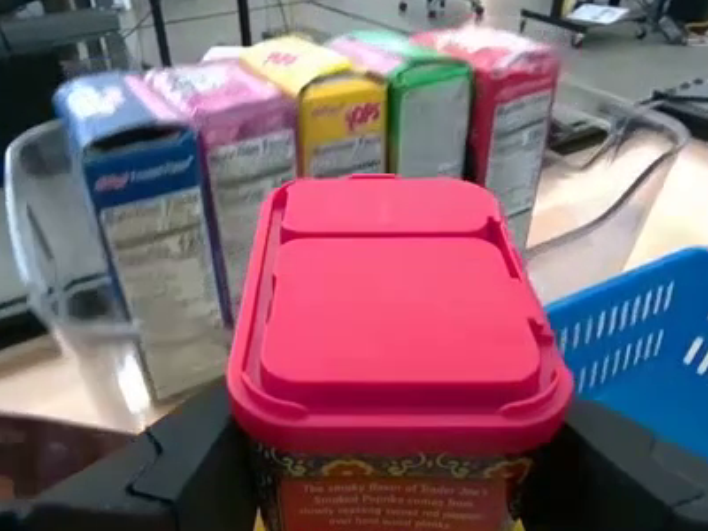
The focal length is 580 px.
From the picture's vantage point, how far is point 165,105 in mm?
207

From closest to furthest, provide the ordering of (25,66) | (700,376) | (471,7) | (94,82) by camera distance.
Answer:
(94,82) → (700,376) → (25,66) → (471,7)

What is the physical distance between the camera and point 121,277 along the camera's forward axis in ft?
0.689

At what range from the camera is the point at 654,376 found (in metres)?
0.266

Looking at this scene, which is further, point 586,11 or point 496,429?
point 586,11

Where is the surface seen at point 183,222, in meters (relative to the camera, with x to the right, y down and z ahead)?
(-0.064, -0.016, 0.211)

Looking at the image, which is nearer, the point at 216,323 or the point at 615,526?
the point at 615,526

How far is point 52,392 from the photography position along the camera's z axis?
0.264 metres

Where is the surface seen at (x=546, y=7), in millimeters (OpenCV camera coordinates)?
(1315, -1771, 4049)

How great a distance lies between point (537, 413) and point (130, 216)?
0.166 metres

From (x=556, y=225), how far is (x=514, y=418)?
334 mm

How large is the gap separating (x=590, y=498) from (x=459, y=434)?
0.019 m

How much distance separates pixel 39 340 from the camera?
0.294 m

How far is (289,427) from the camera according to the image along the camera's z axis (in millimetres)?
71

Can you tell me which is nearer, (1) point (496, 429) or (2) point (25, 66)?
(1) point (496, 429)

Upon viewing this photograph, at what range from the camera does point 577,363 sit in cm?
24.3

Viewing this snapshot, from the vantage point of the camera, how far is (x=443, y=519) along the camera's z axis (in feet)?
0.277

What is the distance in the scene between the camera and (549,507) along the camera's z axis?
0.083 m

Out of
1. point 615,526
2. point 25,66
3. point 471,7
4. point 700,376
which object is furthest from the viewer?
point 471,7

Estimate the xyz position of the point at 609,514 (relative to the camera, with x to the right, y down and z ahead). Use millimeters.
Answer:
(31, 30, 69)

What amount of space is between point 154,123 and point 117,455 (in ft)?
0.501

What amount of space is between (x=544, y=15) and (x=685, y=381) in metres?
4.049
